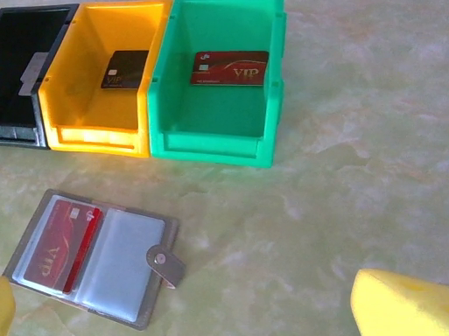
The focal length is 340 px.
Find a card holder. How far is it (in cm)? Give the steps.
Position in the image: (98, 256)
Edges: (81, 307), (118, 206)
Size in the image = √((118 - 81)² + (307 - 206)²) = 108 px
Physical size ≈ 10.0 cm
Distance from the camera = focal length · physical size / size in the image = 340 · 10.0 / 108 = 31.5 cm
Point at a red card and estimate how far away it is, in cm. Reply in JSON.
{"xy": [238, 67], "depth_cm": 40.9}
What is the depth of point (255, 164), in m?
0.323
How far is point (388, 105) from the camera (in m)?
0.355
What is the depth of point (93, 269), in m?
0.327
